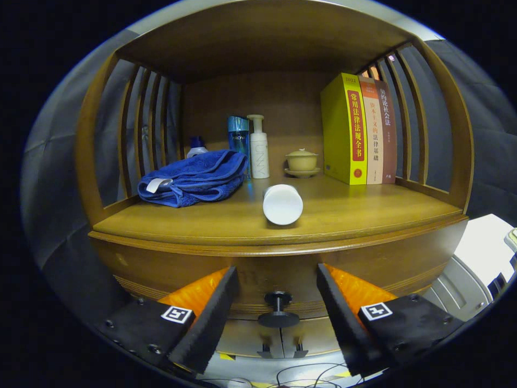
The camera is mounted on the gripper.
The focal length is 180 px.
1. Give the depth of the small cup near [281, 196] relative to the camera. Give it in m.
0.164 meters
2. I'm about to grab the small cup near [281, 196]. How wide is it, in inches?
1.5 inches
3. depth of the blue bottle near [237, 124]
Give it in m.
0.393 meters
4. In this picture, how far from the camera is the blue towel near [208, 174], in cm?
26.2 centimeters
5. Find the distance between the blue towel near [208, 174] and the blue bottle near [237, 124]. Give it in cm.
21.0 centimeters
